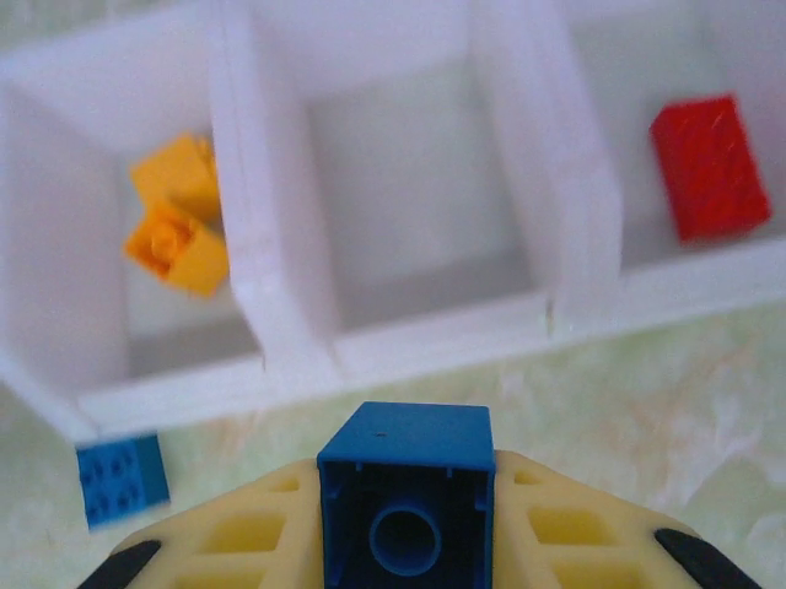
Would lifting the white tray at 264,308 straight up in the picture leave it on the left side of the image?
yes

In pixel coordinates with the origin at the top-left and y increasing downward, which has the larger y value: the flat red brick at 712,166 or the small square blue brick at 405,455?
the small square blue brick

If the two objects were slid sideways until they lined up along the camera's line of sight, which would be blocked from view, the small square blue brick at 405,455 or the flat red brick at 712,166?
the flat red brick

If this image were displayed mirrored, would the flat red brick at 712,166 show up on the right or left half?
left

If the gripper were lined up over the flat red brick at 712,166 but meant to reach the small square blue brick at 405,455, which way should it shift in the image, right or left?
left

If the true camera distance of the flat red brick at 712,166 were mistakenly recorded as the distance of the small square blue brick at 405,455, would the recorded value for the small square blue brick at 405,455 be too low or too high?
too high

